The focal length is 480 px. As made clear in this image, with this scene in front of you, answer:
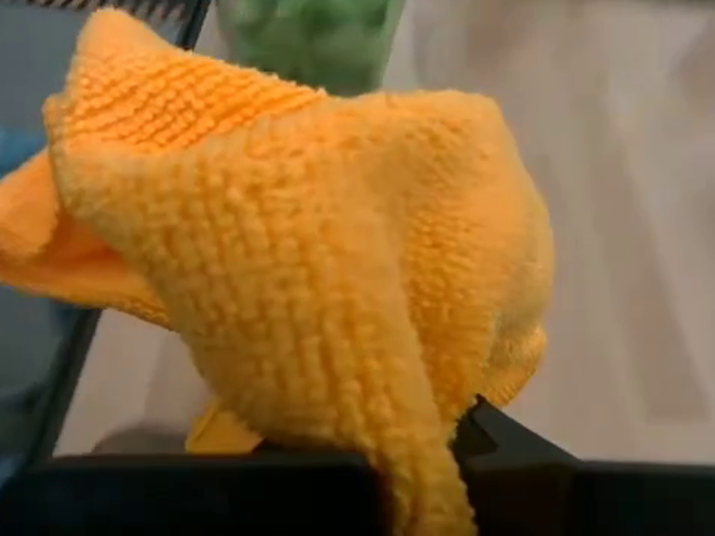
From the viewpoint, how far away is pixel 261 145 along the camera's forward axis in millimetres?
70

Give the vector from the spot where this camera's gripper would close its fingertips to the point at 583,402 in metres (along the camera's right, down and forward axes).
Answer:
(0.149, 0.073, 0.226)

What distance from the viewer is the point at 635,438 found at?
32.8 centimetres

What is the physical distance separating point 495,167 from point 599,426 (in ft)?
1.002

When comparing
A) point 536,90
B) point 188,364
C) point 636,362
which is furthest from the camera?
point 536,90

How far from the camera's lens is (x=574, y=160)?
18.08 inches

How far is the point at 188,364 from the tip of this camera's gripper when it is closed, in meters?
0.236

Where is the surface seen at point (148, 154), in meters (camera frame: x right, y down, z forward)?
(-0.033, -0.018, 0.074)

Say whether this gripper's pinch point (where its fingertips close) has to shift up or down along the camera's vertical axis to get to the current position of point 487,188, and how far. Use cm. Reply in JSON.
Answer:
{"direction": "up", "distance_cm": 3.3}

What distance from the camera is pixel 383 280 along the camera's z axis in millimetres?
72

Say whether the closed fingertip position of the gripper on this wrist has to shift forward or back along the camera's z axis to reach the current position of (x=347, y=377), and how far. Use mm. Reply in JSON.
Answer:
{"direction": "back", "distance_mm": 42}

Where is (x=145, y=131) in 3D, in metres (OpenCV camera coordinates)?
(-0.034, -0.022, 0.076)

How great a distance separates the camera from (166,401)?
296 mm

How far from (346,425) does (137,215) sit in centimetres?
4.2

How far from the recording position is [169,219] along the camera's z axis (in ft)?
0.221

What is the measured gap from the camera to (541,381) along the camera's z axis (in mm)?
339

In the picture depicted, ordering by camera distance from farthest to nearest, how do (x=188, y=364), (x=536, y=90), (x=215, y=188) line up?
(x=536, y=90)
(x=188, y=364)
(x=215, y=188)

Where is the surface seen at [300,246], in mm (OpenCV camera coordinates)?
(-8, -3, 68)

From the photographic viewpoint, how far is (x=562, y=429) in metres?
0.323

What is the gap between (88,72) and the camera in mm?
76

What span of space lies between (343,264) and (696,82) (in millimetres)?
646

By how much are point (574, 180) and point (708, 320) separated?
0.510ft

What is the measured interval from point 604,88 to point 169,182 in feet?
1.871

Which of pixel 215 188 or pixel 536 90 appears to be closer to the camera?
pixel 215 188

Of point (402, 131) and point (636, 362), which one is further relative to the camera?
point (636, 362)
